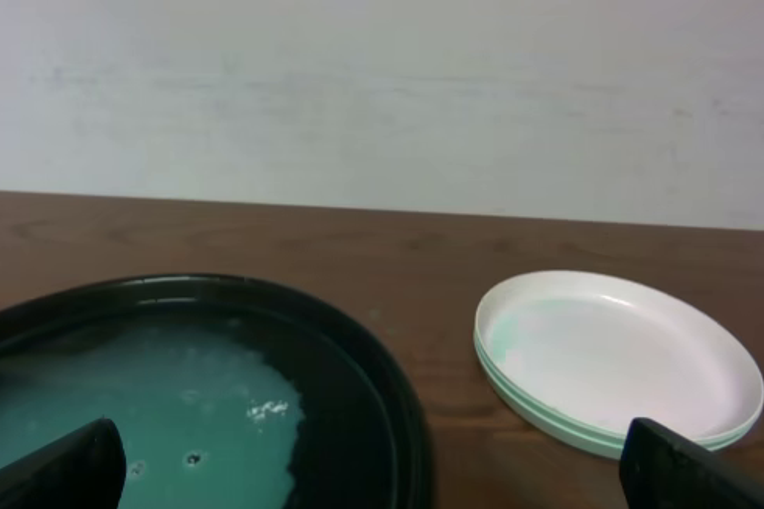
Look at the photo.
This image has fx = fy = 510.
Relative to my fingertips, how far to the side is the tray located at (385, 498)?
right by 1.0cm
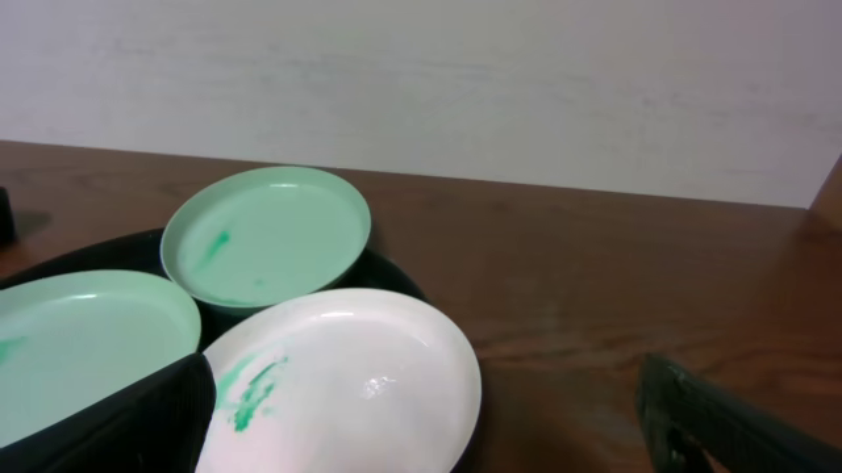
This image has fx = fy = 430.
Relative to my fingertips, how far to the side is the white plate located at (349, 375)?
left by 4.7cm
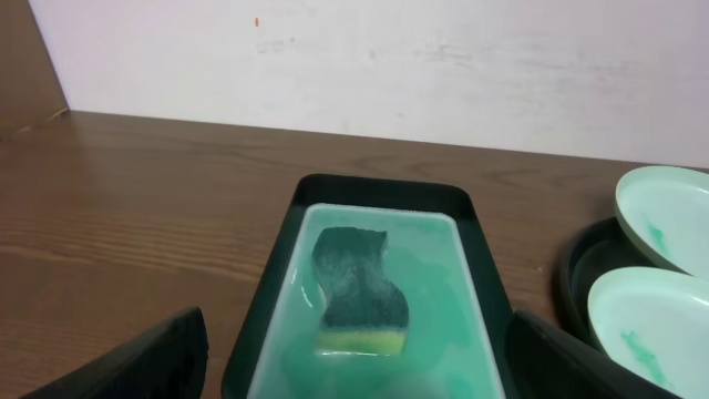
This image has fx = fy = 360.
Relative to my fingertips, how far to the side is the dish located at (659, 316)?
right by 26.2cm
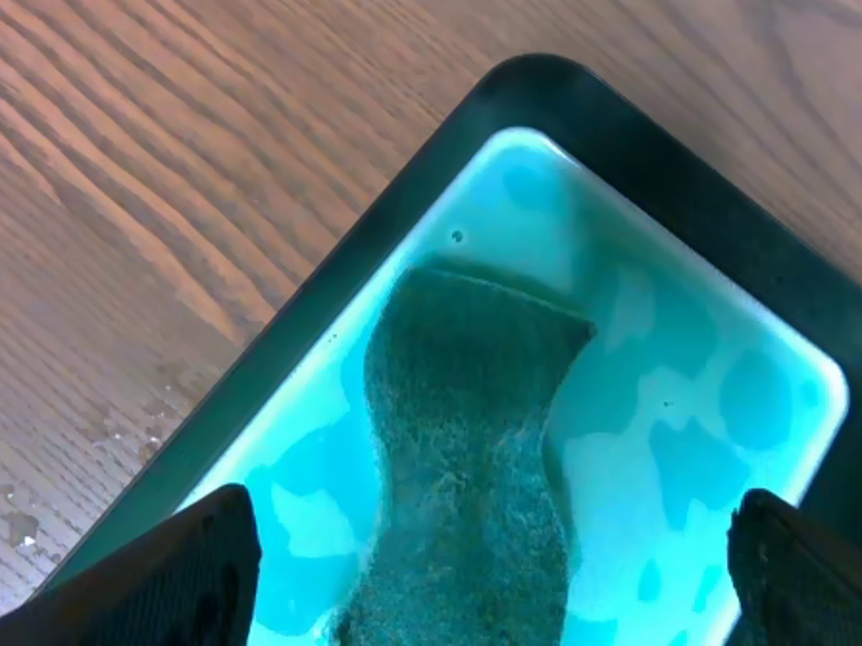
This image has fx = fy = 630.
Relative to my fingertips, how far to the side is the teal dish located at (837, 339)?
right by 12.4cm
